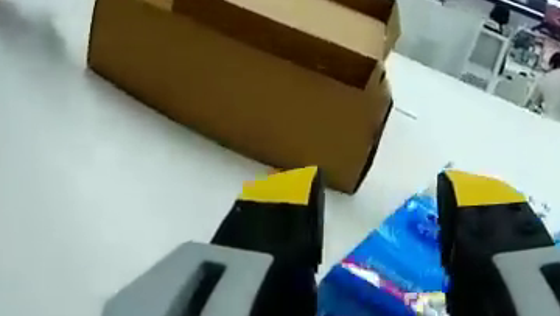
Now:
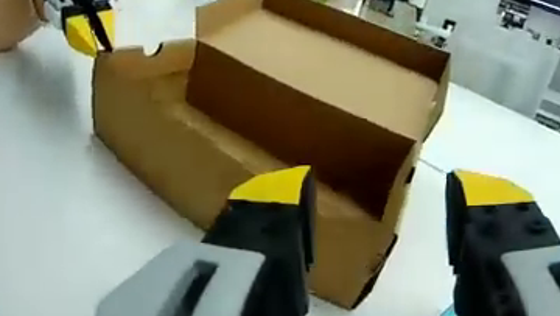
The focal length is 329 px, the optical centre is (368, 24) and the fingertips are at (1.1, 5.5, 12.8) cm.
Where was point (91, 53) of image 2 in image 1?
out of view
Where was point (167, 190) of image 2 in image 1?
[165, 104]
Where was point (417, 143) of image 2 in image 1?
[380, 61]
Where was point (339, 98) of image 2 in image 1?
[309, 28]
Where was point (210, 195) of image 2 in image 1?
[210, 101]
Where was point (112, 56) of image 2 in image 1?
out of view
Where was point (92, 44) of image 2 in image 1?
out of view
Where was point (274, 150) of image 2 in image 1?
[263, 65]
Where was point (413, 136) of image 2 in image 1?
[374, 56]
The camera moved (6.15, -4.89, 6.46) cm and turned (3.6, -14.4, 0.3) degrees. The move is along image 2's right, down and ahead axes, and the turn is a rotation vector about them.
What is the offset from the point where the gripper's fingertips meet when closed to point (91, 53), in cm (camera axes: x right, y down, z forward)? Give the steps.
Match in image 1: out of view, so can't triangulate
Depth by eye ≈ 20.6 cm
Right of the camera ≈ -24.0 cm
Down from the camera ≈ 2.5 cm
From the fingertips = (right, down, depth) - fingertips = (-24.0, 2.5, 20.6) - (1.1, 5.5, 12.8) = (-25.1, -3.0, 7.8) cm
Would closing now pinch that exact spot? no
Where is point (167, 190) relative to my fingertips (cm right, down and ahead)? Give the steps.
Match in image 1: (165, 104)
Lens distortion: too large to triangulate
Depth by eye ≈ 20.2 cm
Right of the camera ≈ -16.3 cm
Down from the camera ≈ 13.4 cm
From the fingertips = (right, down, depth) - fingertips = (-16.3, 13.4, 20.2) - (1.1, 5.5, 12.8) = (-17.4, 7.9, 7.4) cm
Would closing now pinch that exact spot? no
